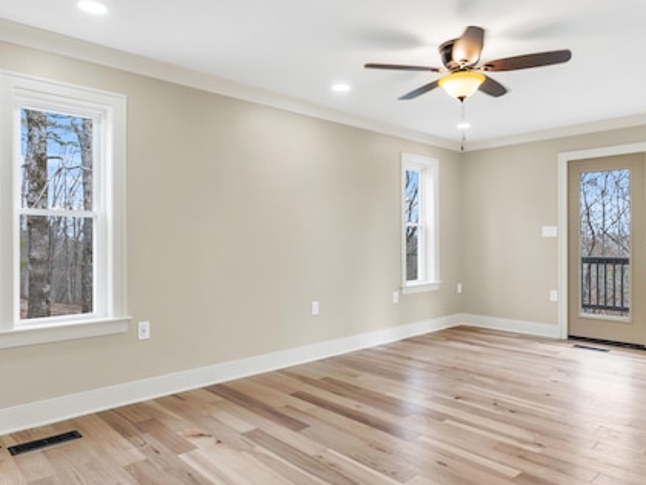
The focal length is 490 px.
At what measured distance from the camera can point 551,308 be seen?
5694 mm

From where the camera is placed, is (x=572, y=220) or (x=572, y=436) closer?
(x=572, y=436)

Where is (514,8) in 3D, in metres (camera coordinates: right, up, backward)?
(1.09, 1.32, -2.72)

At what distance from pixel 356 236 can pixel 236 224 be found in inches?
58.6

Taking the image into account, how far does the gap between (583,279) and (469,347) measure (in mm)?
1608

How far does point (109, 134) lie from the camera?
3.47 metres

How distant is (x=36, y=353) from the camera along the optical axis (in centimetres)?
313

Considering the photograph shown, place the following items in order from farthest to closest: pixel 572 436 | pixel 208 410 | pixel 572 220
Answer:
pixel 572 220 > pixel 208 410 > pixel 572 436

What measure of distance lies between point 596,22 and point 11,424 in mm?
4277

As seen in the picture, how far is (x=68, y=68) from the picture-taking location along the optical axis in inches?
129

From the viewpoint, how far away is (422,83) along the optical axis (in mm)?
4062

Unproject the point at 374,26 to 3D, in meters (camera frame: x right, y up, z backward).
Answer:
(0.32, 1.34, -3.01)

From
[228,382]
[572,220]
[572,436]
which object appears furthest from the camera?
[572,220]

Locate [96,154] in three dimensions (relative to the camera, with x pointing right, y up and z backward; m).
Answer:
(-1.60, 0.62, -3.51)

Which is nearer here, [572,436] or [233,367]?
[572,436]

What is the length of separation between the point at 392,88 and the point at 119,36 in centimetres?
217

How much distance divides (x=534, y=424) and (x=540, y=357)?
1.86 metres

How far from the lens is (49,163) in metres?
3.32

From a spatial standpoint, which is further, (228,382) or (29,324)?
(228,382)

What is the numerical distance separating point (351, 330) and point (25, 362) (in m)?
2.95

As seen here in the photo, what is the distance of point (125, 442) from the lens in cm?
285

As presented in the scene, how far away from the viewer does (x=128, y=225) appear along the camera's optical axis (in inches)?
138

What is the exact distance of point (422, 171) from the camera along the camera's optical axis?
20.3ft
